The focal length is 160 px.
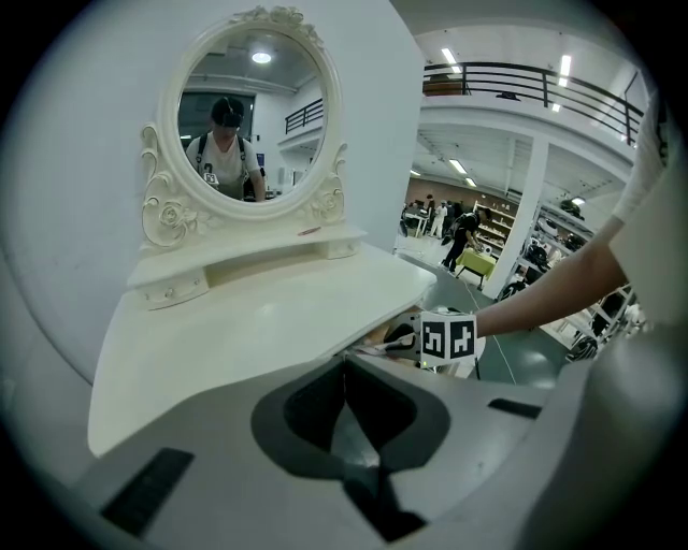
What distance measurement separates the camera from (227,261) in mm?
430

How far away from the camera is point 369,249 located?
0.712 metres

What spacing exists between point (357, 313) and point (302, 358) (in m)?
0.157

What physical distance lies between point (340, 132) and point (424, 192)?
569.1cm

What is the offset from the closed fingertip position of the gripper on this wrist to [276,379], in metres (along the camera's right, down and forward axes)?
(-0.041, 0.000, -0.039)

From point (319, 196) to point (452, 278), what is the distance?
272.5 cm

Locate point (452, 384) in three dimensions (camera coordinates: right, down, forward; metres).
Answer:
(0.052, 0.051, 0.060)

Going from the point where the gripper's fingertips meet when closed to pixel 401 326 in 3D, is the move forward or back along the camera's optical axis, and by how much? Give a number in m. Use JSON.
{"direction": "forward", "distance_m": 0.214}

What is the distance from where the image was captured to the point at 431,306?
1.664 meters

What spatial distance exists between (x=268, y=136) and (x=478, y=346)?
5839 mm

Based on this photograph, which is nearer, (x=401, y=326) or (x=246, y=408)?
(x=246, y=408)

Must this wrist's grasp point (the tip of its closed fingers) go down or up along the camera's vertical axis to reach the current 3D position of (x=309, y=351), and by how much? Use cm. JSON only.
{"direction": "down", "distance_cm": 7.7}

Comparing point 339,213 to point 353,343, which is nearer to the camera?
point 353,343

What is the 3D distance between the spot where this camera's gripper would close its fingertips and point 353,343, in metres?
0.243

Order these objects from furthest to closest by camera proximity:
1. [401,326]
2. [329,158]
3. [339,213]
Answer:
[339,213] > [329,158] > [401,326]

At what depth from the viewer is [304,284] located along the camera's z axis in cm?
43.3

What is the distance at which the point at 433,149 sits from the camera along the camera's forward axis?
10.316ft

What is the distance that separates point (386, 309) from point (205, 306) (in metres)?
0.423

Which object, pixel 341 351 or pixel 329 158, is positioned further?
pixel 329 158

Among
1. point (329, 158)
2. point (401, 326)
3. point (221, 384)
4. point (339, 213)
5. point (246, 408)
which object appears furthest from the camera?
point (339, 213)

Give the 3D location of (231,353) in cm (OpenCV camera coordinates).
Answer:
(-18.6, 13.3, 22.9)

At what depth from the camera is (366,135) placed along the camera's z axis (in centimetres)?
55.8

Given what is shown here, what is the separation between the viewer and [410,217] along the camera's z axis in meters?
4.862

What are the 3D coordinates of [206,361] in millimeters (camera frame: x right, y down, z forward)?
(-223, 143, 204)

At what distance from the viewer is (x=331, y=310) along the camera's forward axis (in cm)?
35.4

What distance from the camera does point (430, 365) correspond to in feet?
0.682

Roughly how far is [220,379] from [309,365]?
0.217 metres
